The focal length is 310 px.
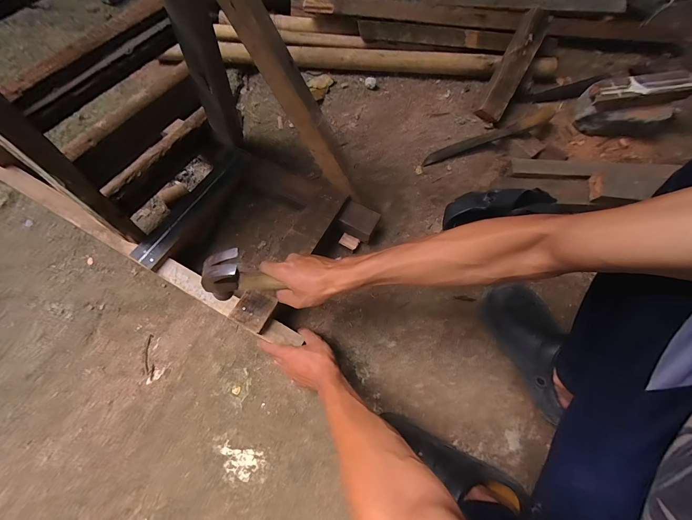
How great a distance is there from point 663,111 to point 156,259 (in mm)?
1253

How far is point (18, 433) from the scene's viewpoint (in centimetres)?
53.8

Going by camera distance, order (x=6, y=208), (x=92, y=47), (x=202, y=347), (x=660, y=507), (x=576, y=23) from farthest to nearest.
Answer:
1. (x=576, y=23)
2. (x=6, y=208)
3. (x=202, y=347)
4. (x=92, y=47)
5. (x=660, y=507)

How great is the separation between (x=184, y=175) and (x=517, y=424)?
34.83 inches

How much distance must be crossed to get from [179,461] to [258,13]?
0.706 m

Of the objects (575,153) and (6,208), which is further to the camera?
(575,153)

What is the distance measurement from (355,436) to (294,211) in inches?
18.91

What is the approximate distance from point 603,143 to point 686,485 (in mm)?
916

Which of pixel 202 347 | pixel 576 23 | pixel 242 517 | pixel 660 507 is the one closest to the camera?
pixel 660 507

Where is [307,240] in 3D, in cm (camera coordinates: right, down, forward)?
(-7.3, -3.6, 59.4)

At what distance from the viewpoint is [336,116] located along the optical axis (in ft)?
2.602

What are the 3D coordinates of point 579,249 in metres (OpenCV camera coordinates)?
(0.221, -0.010, 0.297)

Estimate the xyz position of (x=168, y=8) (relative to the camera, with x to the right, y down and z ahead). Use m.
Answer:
(-0.258, -0.366, 0.457)

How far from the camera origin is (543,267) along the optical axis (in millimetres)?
339

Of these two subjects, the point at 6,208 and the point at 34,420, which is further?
the point at 6,208

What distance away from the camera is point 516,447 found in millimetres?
560

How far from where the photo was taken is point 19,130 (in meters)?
0.357

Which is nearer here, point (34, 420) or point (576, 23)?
point (34, 420)

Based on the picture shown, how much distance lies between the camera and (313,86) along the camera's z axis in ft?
2.652

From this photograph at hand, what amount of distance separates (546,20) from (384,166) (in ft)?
2.126

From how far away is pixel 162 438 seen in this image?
0.543m

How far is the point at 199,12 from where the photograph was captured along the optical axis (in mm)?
453

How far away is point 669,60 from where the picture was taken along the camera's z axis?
105.0cm
